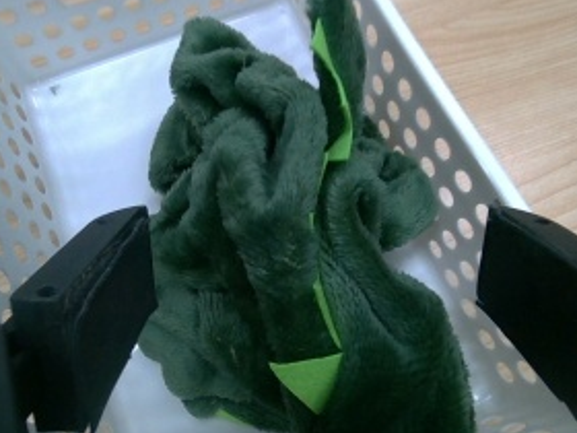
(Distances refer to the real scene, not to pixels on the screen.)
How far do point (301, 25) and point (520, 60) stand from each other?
125 mm

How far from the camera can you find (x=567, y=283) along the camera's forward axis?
77 mm

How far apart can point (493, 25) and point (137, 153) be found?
21.5 cm

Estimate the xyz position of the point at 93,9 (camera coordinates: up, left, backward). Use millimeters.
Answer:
(101, 95, -211)

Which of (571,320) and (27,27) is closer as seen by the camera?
(571,320)

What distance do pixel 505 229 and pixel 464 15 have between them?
218mm

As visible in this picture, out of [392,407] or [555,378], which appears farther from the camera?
[392,407]

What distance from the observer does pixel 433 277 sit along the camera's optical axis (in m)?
0.207

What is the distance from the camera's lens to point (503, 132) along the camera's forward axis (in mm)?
240

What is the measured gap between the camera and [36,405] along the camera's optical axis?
64mm

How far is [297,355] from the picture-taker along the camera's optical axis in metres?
0.107

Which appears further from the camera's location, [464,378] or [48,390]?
[464,378]

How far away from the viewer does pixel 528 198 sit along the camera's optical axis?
22.8 centimetres

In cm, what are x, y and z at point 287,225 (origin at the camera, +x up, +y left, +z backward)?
(-0.2, 0.0, -10.8)

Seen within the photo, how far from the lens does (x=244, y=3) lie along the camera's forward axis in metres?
0.244

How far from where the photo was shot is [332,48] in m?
0.132

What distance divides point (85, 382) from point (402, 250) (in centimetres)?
16.9

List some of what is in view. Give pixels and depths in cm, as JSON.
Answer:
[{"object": "basket", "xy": [450, 153], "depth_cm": 16.4}]
